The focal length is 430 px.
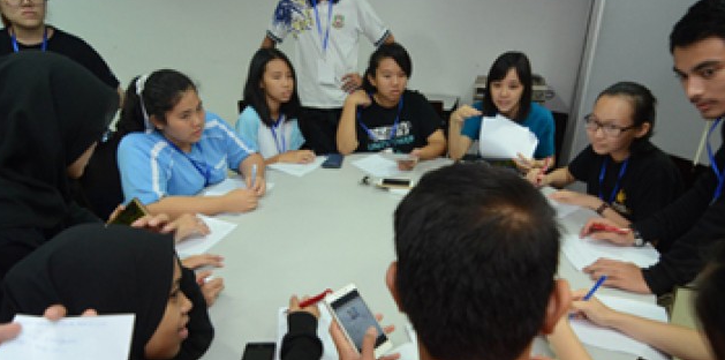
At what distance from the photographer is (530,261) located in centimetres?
58

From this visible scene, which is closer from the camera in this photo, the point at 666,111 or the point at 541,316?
the point at 541,316

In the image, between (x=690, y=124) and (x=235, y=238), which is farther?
(x=690, y=124)

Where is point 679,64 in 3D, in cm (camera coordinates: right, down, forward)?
(90, -33, 120)

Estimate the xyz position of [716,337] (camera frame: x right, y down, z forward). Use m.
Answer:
(0.59, 0.26, 0.70)

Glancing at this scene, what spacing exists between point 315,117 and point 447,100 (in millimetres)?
1397

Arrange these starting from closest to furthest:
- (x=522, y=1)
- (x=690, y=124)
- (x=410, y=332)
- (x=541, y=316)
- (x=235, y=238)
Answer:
(x=541, y=316) → (x=410, y=332) → (x=235, y=238) → (x=690, y=124) → (x=522, y=1)

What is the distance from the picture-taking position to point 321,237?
4.86 ft

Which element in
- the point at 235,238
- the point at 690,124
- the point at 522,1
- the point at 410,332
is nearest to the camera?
the point at 410,332

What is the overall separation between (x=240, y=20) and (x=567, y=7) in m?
2.79

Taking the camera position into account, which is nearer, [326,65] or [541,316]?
[541,316]

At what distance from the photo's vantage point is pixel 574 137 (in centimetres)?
329

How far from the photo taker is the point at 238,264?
1331 mm

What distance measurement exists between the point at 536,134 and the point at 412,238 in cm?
198

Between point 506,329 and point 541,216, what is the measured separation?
0.17 metres

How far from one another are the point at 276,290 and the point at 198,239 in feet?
1.42

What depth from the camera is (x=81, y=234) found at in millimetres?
855

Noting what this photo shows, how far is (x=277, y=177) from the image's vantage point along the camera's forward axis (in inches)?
79.0

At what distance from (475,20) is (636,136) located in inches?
87.2

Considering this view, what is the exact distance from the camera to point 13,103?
1029 millimetres

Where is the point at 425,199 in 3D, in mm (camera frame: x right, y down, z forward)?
(94, 28, 627)

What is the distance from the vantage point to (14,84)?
1.05m

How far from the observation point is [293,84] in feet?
7.69
